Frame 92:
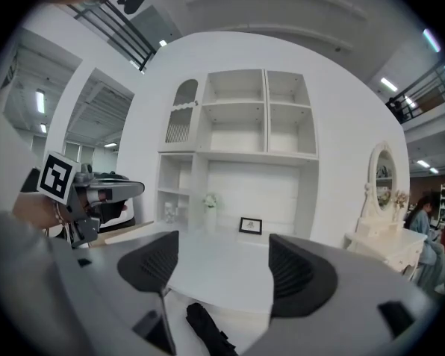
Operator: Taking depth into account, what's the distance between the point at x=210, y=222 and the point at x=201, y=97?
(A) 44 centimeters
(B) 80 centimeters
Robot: B
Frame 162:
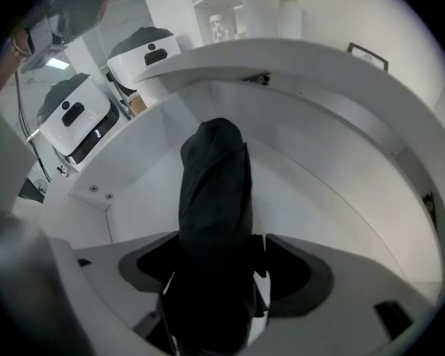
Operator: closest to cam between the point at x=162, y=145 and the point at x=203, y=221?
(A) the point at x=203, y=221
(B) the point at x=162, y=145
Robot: A
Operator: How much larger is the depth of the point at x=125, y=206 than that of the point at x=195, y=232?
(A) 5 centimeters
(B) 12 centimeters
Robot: A
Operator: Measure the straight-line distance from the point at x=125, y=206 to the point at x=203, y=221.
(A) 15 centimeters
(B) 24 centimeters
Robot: A
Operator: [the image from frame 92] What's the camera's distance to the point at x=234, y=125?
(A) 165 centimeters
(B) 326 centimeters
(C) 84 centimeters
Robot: C
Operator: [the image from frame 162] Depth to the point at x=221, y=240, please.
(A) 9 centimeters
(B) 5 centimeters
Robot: A
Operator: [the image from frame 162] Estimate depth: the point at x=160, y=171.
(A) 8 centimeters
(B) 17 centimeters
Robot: B
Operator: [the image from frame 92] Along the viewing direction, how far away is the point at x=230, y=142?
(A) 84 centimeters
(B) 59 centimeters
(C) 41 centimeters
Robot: A
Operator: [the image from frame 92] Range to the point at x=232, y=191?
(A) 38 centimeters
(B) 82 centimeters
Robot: B
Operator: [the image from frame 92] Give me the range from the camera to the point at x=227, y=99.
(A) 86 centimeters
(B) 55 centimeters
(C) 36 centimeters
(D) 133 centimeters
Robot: A
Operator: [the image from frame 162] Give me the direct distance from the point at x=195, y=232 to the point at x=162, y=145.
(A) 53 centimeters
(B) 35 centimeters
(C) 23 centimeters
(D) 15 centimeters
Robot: D
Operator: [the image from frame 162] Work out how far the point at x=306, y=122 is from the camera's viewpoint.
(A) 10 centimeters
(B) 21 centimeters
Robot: A
